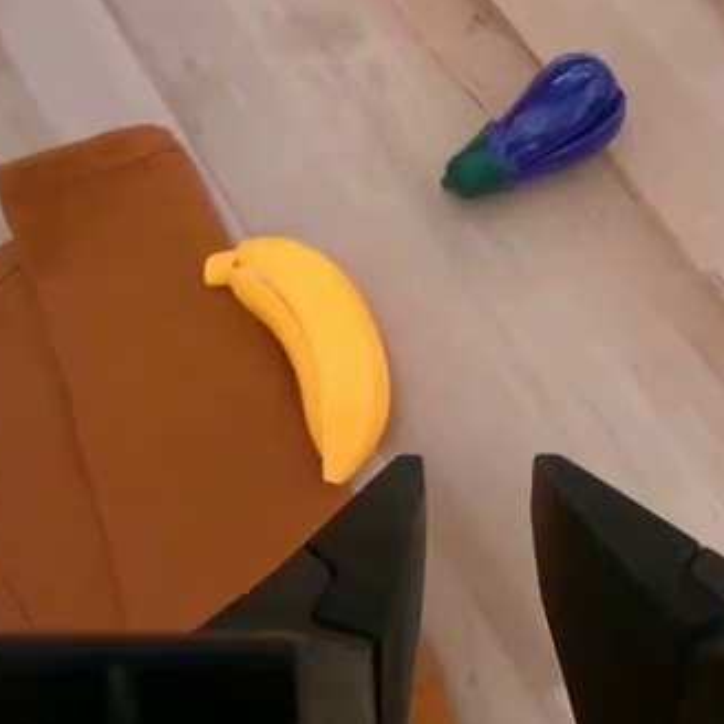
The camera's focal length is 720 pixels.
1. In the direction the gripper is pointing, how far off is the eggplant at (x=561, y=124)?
180mm
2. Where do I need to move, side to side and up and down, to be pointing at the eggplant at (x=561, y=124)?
40mm to the right and 45mm up
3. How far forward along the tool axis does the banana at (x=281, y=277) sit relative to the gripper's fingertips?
153mm
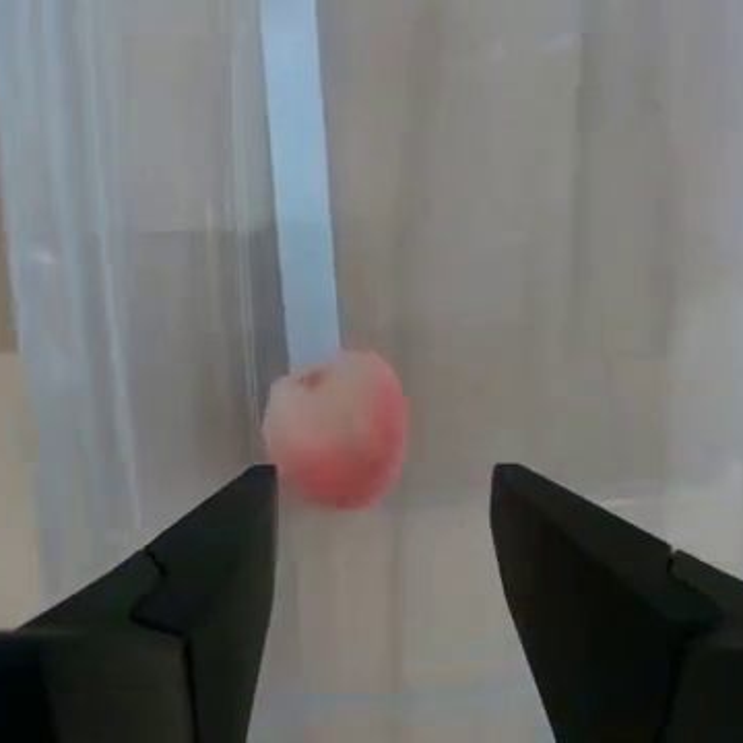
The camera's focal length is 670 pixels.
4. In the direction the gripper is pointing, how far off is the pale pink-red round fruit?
41mm
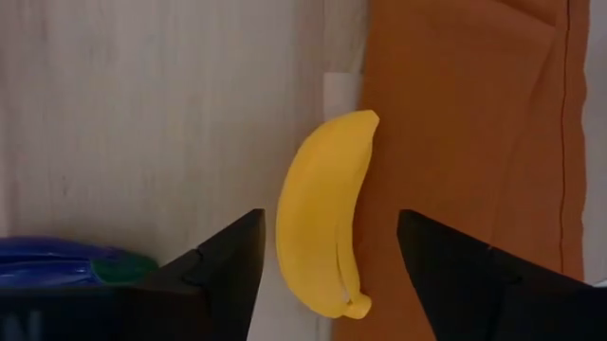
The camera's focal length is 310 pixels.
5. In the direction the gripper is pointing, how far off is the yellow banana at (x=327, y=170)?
21mm
